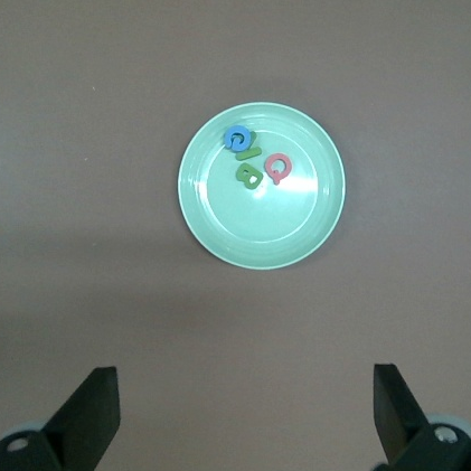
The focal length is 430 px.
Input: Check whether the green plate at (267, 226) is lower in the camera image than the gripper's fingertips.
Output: No.
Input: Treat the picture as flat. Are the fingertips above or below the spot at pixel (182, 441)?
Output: Above.
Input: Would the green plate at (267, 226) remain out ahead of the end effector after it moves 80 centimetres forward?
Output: No.
